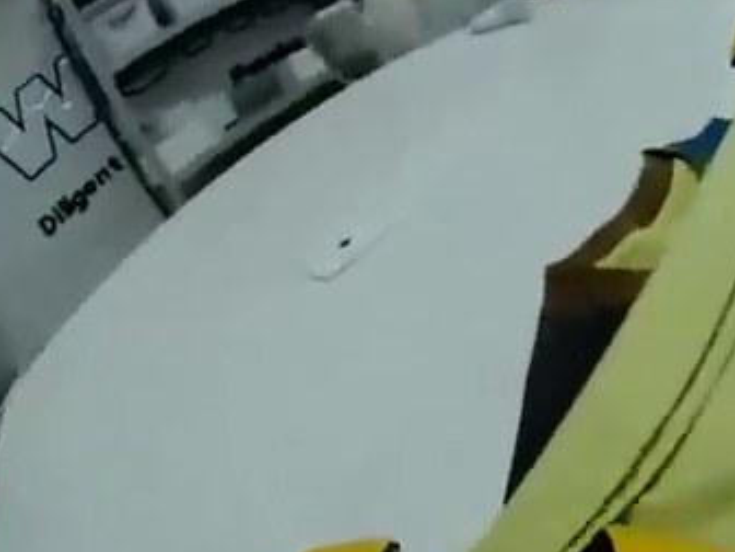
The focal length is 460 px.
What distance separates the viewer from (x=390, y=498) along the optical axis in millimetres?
154

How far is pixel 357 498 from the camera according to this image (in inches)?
6.34

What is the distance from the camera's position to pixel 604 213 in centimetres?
21.9

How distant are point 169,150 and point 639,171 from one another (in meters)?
1.830

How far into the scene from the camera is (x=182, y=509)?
20.4cm

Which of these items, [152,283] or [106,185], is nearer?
[152,283]

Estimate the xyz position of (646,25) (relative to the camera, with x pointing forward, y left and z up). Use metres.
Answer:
(0.507, -0.367, 0.377)

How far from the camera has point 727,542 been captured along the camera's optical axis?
7.8cm

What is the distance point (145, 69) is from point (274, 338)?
2.434m

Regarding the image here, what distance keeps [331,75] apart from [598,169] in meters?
2.046

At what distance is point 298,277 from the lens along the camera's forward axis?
1.071 feet

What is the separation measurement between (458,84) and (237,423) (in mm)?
496

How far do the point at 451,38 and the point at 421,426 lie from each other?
102.8cm

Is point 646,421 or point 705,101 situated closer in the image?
point 646,421

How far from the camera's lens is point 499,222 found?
25.7cm

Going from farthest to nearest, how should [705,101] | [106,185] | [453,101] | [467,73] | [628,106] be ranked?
[106,185]
[467,73]
[453,101]
[628,106]
[705,101]

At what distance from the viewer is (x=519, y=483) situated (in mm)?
131

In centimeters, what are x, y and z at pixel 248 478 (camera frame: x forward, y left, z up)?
(19.9, 6.0, -9.1)

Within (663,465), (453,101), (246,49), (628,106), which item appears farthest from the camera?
(246,49)

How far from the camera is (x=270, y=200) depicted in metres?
0.518

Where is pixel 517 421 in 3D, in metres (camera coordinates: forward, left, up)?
(0.152, -0.052, -0.051)

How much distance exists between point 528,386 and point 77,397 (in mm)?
450

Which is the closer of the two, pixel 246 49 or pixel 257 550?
pixel 257 550
